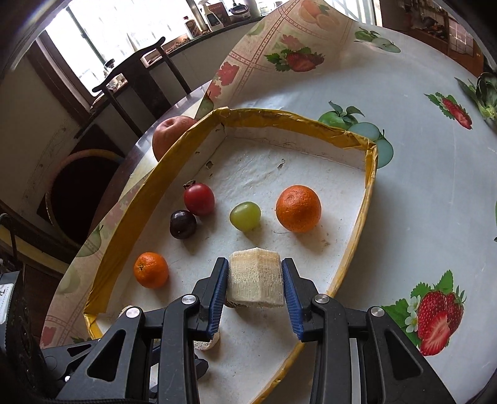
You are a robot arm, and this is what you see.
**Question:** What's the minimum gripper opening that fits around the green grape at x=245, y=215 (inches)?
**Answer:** 1.0

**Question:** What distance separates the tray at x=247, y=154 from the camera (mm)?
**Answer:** 209

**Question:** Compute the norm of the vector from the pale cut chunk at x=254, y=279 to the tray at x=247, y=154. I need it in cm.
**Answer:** 14.9

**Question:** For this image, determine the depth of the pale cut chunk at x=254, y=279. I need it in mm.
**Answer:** 102

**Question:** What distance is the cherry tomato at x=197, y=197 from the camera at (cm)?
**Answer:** 17.3

